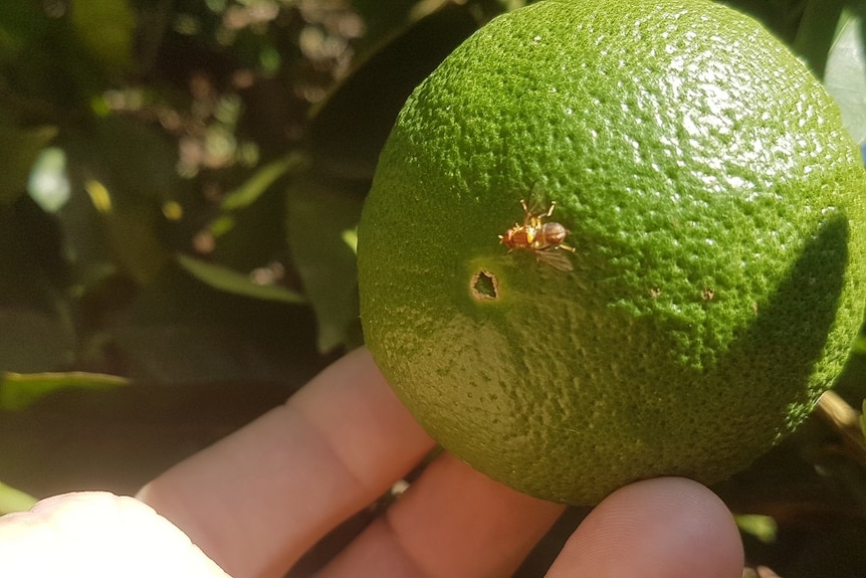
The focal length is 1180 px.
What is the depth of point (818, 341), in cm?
12.4
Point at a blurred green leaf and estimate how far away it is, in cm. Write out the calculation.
Pixel: (326, 249)
Opposite edges: (319, 175), (334, 346)
Span in the image = √((334 - 319)² + (346 - 175)²) = 172 px
Physical span ≈ 2.4 cm
Distance = focal length · physical span / span in the image = 1180 · 2.4 / 172 = 16.5 cm
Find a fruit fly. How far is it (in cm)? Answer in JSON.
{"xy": [540, 237], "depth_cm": 11.6}
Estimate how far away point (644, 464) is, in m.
0.126
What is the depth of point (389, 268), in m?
0.127
